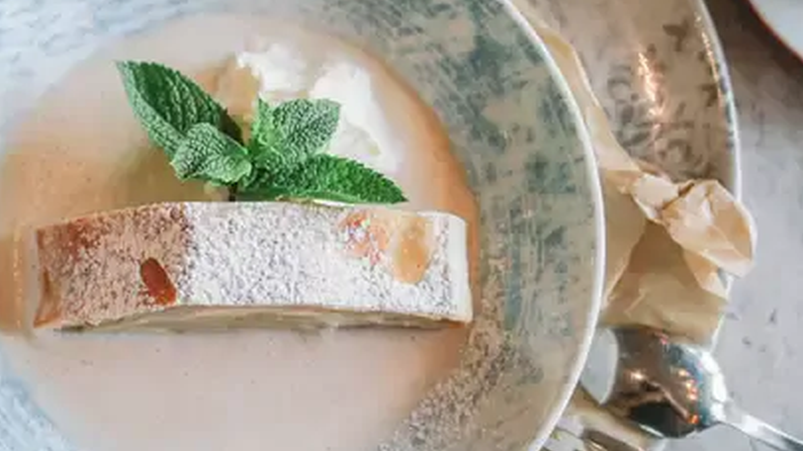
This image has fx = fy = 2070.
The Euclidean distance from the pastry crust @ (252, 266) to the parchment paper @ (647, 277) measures 131 mm.
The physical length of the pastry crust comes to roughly 129 mm.
